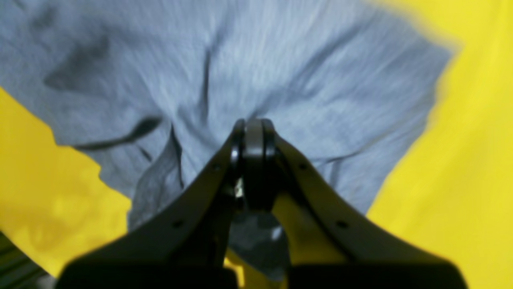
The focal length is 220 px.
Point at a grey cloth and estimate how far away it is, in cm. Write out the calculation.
Position in the image: (289, 60)
Opposite edges: (33, 114), (427, 114)
Apparent size = 427 - 33 = 394 px
Real size ≈ 31.9 cm
Distance from the camera = focal length × real size / apparent size = 220 × 31.9 / 394 = 17.8 cm
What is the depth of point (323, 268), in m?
0.039
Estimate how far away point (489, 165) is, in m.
0.186
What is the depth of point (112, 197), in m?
0.176
